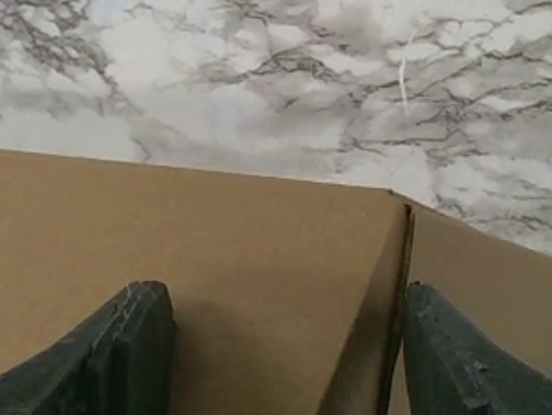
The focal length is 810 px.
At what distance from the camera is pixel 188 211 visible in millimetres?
166

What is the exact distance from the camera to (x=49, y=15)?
474 millimetres

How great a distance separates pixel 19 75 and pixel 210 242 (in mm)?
355

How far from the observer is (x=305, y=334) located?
143 millimetres

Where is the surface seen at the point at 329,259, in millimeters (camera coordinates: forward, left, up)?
(148, -10, -9)

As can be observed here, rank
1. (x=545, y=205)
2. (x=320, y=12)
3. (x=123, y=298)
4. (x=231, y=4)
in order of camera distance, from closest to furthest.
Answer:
(x=123, y=298) < (x=545, y=205) < (x=320, y=12) < (x=231, y=4)

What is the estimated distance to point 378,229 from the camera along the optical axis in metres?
0.148

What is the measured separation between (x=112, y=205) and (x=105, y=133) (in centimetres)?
27.1

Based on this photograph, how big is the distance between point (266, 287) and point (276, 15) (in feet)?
0.888

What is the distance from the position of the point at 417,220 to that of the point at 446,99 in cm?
20.7

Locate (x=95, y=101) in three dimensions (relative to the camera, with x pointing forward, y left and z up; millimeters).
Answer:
(444, 98, 58)

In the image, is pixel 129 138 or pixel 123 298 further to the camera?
pixel 129 138

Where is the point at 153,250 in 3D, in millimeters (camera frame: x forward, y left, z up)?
(164, 24, -9)

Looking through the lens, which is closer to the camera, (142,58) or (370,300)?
(370,300)

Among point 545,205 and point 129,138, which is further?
point 129,138

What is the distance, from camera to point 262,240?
15.5 centimetres

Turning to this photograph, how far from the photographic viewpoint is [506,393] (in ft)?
0.296

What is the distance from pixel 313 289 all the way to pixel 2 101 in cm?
38.0

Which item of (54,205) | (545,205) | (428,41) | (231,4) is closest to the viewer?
(54,205)

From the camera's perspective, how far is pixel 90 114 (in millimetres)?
444

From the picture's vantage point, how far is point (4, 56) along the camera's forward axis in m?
0.485

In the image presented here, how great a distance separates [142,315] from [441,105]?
0.814 ft

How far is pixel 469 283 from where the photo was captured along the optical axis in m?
0.189
